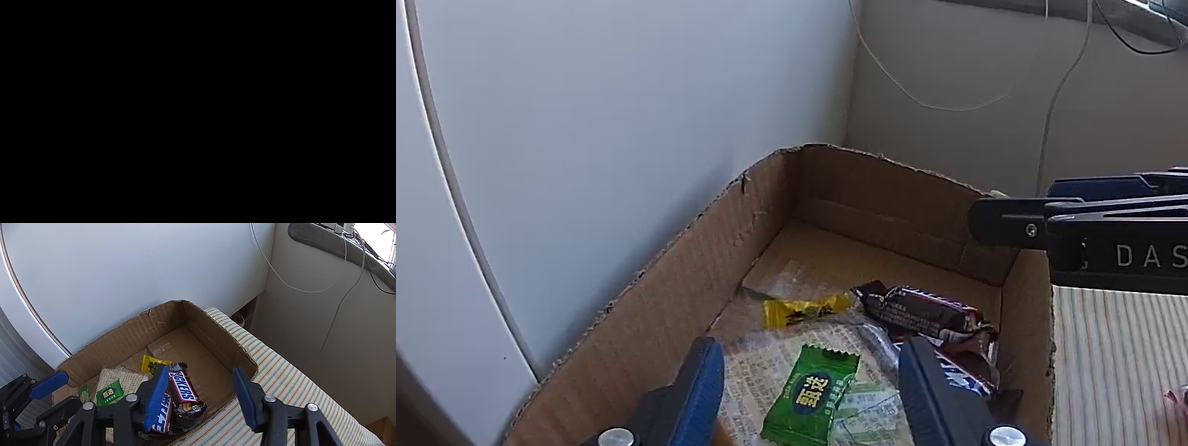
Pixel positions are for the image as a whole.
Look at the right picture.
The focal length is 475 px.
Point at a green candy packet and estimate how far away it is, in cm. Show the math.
Location: (810, 393)
Edges: (783, 388), (837, 409)
Apparent size = √((837 - 783)² + (409 - 388)²) = 58 px
Real size ≈ 2.2 cm
Distance from the camera = focal length × real size / apparent size = 475 × 2.2 / 58 = 18.0 cm
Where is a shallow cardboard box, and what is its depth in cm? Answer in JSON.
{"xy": [666, 285], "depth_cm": 20.6}
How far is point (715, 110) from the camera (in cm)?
25.8
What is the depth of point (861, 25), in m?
0.61
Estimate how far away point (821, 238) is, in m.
0.32
